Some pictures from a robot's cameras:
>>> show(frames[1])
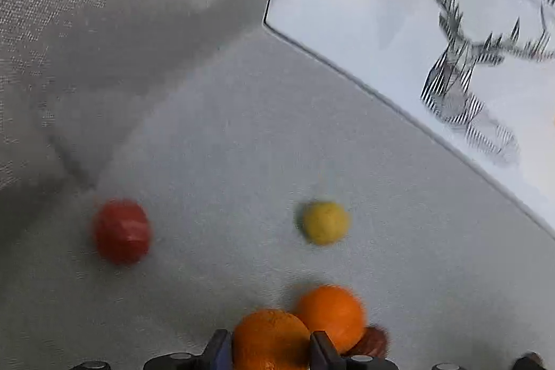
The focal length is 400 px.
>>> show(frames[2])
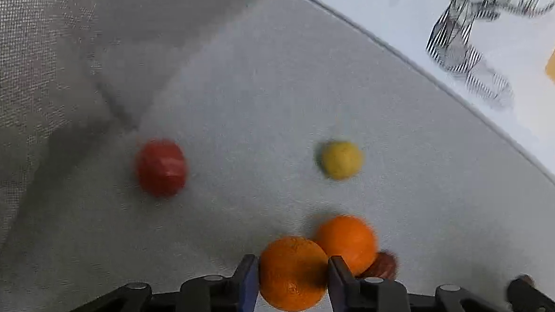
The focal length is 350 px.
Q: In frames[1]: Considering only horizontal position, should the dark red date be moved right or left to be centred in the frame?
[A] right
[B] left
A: [B] left
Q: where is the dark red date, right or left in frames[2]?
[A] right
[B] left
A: [A] right
